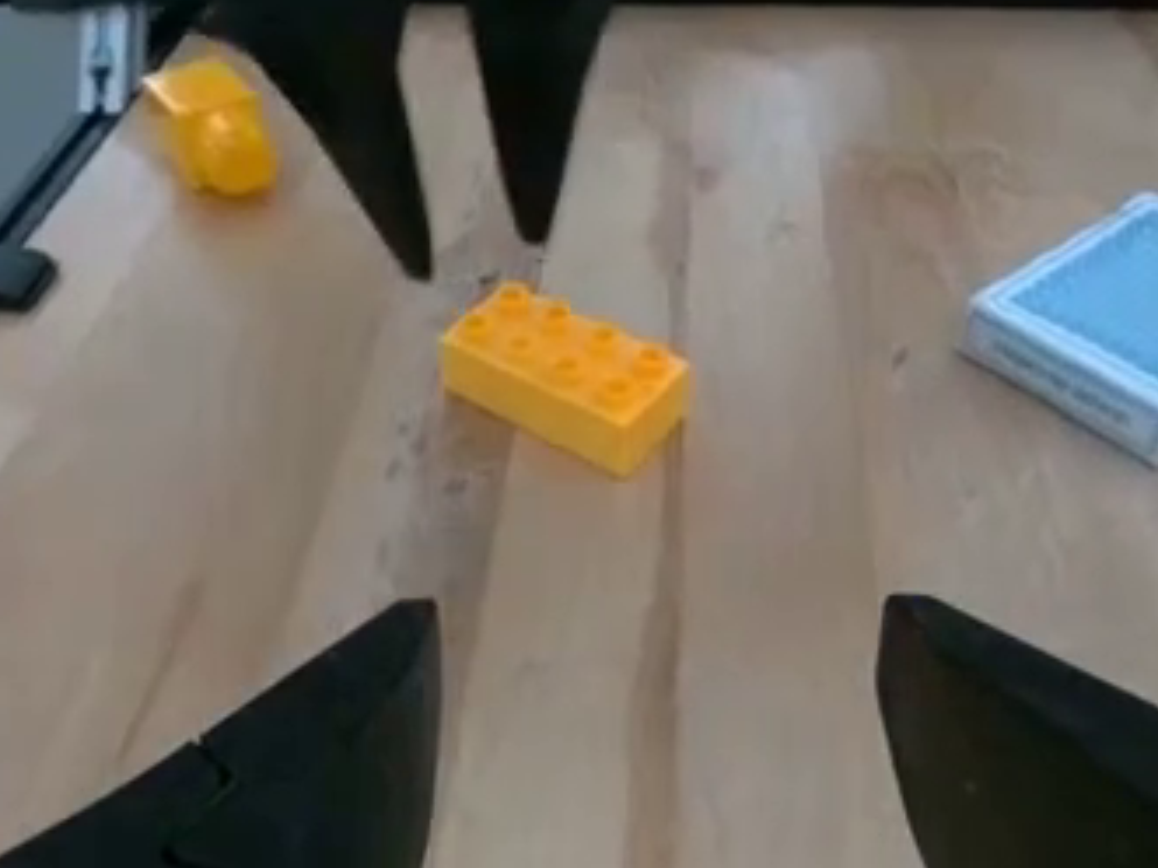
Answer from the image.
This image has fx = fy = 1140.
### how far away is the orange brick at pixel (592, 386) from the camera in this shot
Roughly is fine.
about 30 cm

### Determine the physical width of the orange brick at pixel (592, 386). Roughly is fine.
about 4 cm

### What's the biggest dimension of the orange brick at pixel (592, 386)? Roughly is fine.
about 7 cm

